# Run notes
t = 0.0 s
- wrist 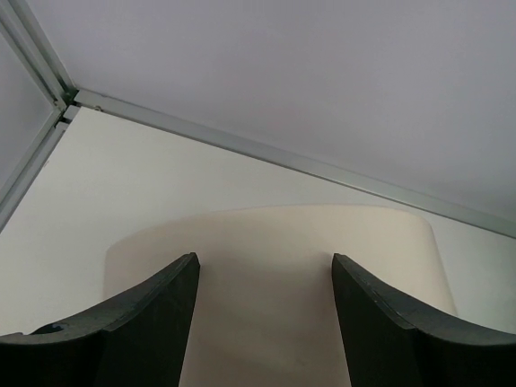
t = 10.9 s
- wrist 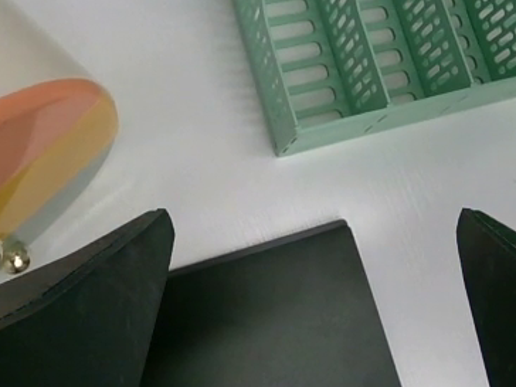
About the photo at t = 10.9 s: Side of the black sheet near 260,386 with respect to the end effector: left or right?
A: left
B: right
A
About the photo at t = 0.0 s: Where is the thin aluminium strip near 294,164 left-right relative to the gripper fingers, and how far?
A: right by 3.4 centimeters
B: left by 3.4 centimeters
A
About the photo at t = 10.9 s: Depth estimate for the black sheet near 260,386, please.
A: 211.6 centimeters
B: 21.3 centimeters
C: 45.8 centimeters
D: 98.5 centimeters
C
